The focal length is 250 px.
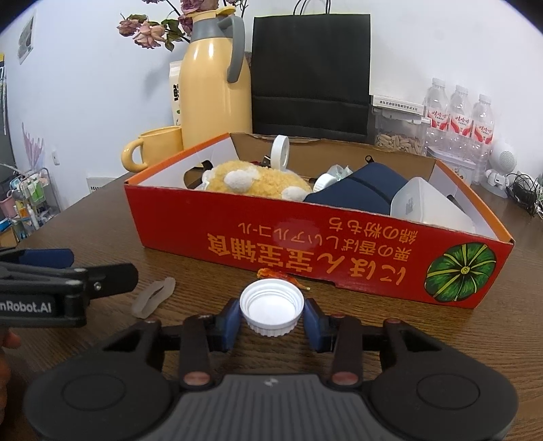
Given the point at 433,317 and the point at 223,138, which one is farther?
the point at 223,138

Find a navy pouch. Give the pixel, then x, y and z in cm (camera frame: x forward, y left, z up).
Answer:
(360,191), at (20.0, -7.4, 4.5)

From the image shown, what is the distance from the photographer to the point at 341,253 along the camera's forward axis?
16.6 cm

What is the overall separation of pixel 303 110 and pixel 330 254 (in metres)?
0.402

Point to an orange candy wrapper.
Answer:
[276, 274]

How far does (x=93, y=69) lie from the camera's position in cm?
64.4

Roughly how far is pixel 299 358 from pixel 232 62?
0.405m

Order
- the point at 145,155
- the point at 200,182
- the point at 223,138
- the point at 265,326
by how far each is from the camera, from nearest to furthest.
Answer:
1. the point at 265,326
2. the point at 200,182
3. the point at 223,138
4. the point at 145,155

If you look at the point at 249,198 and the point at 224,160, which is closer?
the point at 249,198

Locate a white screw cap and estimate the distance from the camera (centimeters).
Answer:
[271, 310], 13.4 centimeters

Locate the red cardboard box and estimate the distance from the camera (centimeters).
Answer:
[305,250], 17.4 centimeters

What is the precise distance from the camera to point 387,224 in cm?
14.3

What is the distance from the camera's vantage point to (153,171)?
0.742 ft

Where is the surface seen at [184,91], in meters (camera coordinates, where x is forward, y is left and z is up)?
(0.370, 0.157, 0.274)

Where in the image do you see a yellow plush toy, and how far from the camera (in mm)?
[254, 180], 205 mm

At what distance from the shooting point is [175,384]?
5.4cm

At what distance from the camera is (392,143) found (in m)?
0.417

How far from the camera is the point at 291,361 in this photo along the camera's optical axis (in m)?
0.139

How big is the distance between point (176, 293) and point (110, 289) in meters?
0.068

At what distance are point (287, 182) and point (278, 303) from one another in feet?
0.376

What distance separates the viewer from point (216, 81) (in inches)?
13.74

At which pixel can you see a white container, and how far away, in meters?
(428,205), 0.151 meters

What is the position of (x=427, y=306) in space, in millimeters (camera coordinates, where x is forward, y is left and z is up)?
(167, -122, -48)
